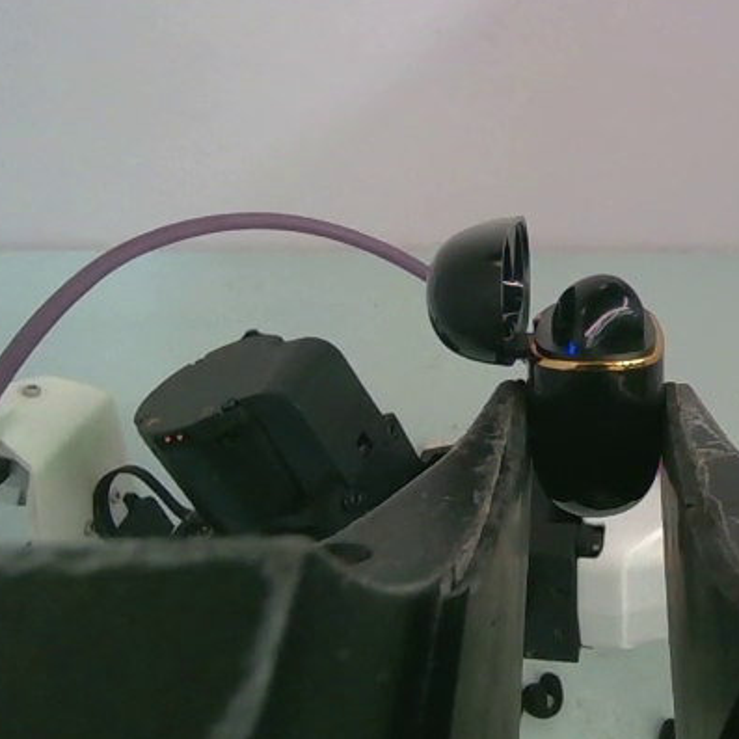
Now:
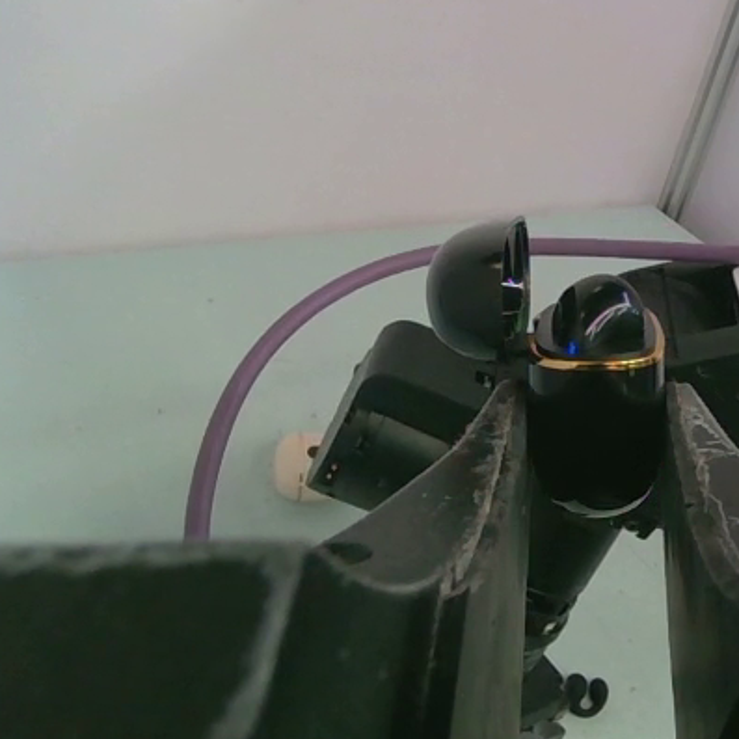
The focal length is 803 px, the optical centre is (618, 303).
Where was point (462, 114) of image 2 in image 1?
[620, 150]
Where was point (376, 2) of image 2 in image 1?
[555, 42]
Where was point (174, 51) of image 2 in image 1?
[371, 75]
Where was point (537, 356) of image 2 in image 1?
moved
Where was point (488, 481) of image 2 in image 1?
on the gripper
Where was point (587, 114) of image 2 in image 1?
out of view
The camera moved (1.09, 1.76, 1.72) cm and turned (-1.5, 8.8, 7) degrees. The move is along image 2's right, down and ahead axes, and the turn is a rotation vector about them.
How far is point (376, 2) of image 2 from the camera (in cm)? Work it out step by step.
Match in image 1: (555, 42)
Lens distortion: small
Without the rotation = (555, 42) rotated by (1.5, -8.8, -7) degrees = (393, 29)
Disparity in y = 29 - 2 = 27 px
Pixels from centre = 29 - 303 = -274 px
Depth = (focal length * move down - pixels from centre * move ahead) / disparity = (803 * 1.76 - (-274) * 1.72) / 27 = (1413.28 - (-471.28)) / 27 = 1884.56 / 27 = 69.8 cm
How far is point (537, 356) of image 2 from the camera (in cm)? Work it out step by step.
Match in image 1: it moved, so can't triangulate
Depth by eye: about 12.2 cm
